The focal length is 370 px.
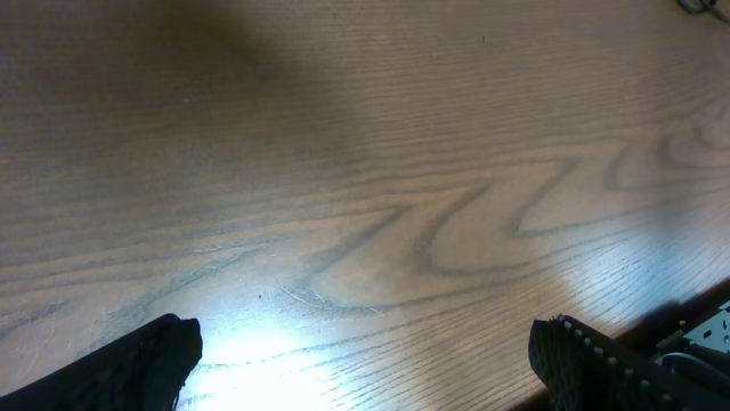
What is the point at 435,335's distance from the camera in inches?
11.65

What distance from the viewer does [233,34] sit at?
234 mm

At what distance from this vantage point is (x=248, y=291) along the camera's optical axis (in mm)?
239

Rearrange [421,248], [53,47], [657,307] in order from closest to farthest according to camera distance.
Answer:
[53,47] → [421,248] → [657,307]

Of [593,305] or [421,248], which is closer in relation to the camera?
[421,248]

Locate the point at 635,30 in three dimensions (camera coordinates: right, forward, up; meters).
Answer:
(0.293, 0.400, 0.192)

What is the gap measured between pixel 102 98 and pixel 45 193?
2.33 inches

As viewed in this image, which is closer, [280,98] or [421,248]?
[280,98]

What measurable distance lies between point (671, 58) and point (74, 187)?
1.915 ft

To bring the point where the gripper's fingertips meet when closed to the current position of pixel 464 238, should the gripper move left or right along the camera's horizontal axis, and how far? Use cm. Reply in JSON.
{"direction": "right", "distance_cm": 8.1}

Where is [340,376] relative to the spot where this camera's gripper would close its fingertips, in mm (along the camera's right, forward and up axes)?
(-19, 169, -88)

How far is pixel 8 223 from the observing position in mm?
190

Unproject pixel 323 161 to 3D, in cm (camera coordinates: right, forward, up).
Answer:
(-3.1, 25.9, 3.1)

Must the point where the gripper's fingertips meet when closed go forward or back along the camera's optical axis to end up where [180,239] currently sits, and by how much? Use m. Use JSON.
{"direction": "forward", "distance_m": 0.127}

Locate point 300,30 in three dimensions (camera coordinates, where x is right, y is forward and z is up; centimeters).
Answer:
(-4.6, 25.2, 12.0)

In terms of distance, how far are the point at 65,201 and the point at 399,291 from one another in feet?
0.714

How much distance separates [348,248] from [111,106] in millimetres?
168

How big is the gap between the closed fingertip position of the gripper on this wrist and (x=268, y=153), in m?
0.175

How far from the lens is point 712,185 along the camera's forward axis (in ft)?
1.515

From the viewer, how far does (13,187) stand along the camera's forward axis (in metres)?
0.191

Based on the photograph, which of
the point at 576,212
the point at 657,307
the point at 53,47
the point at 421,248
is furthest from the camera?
the point at 657,307

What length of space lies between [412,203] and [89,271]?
210 mm

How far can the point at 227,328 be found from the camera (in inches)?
9.20

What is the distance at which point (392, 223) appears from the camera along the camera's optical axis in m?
0.280

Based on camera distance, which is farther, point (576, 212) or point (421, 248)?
point (576, 212)

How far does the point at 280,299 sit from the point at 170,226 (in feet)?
0.269

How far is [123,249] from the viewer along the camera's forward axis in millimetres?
211
